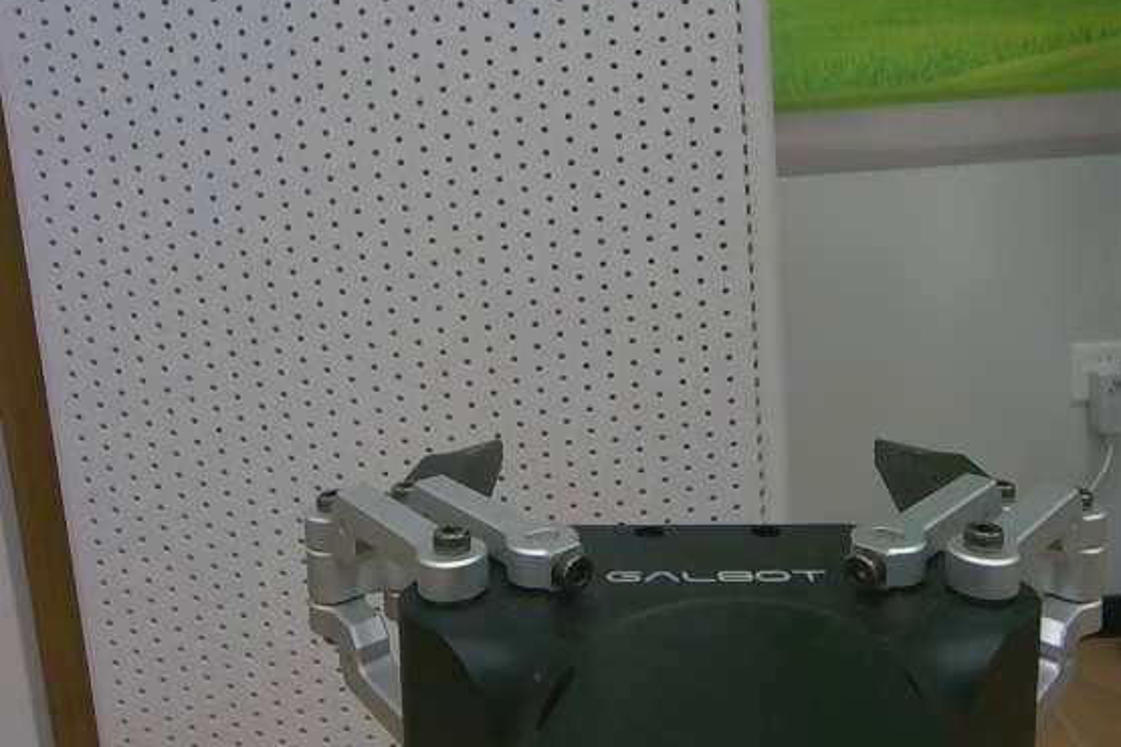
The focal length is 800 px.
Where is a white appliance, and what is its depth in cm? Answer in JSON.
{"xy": [386, 182], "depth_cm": 55.9}
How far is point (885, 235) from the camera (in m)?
1.08
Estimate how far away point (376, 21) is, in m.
0.55
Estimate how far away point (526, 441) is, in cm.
58.2
